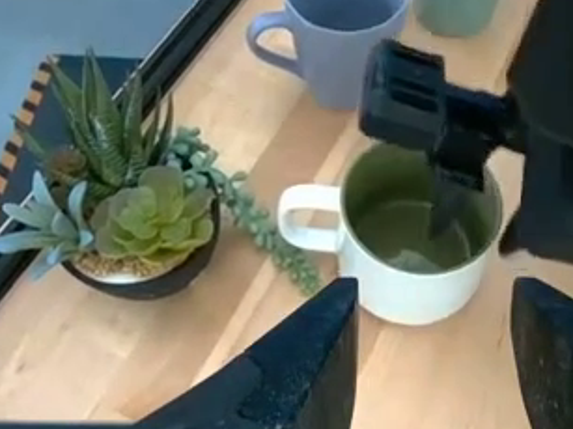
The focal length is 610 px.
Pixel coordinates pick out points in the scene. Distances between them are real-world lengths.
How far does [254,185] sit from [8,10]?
1.66 meters

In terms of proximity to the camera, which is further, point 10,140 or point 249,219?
point 10,140

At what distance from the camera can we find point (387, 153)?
1.241 ft

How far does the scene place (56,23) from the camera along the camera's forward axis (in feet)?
5.87

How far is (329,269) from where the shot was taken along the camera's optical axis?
427 mm

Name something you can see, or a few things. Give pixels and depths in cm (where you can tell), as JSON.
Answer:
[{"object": "leafy plant", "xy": [118, 209], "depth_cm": 37.3}, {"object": "lavender mug", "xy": [333, 19]}]

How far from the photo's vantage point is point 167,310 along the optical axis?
424 millimetres

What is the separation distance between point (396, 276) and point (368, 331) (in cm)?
8.0

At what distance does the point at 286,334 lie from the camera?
0.08 metres

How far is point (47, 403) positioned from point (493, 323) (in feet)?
0.95

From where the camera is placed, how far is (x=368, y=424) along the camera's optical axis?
1.231 feet

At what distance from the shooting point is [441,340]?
395 millimetres

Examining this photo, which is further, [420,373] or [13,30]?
[13,30]

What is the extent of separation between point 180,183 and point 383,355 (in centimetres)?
17.0

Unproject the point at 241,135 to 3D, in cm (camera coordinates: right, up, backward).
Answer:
(-3.4, 6.3, -48.8)

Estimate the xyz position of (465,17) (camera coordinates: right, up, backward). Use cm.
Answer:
(15.3, 16.9, -49.5)

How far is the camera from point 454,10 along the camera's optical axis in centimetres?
48.8

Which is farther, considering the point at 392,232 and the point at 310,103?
the point at 310,103
